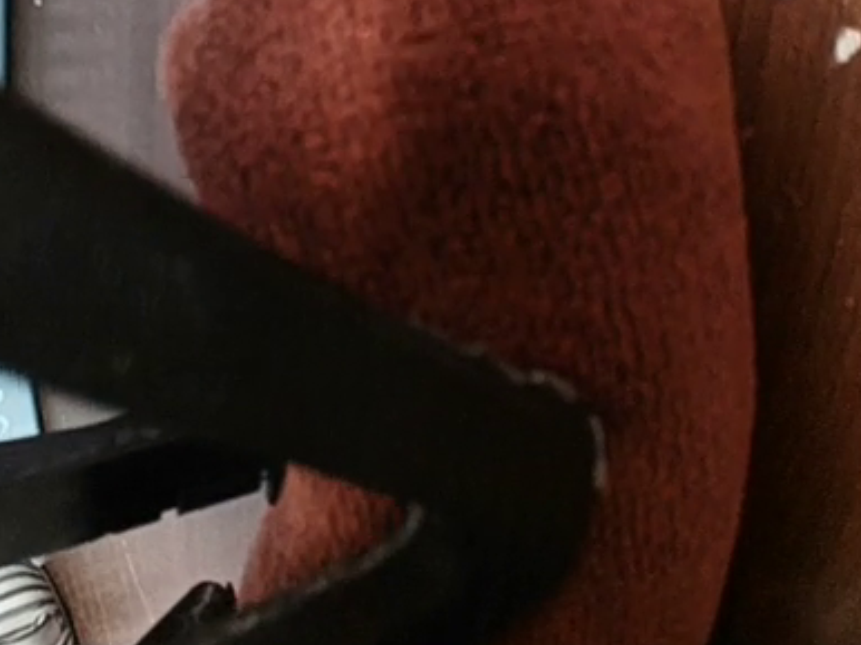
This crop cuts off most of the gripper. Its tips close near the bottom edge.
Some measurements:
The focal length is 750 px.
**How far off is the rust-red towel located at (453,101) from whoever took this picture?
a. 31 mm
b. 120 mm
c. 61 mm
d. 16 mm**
c.

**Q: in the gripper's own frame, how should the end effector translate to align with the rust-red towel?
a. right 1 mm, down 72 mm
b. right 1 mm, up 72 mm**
b.

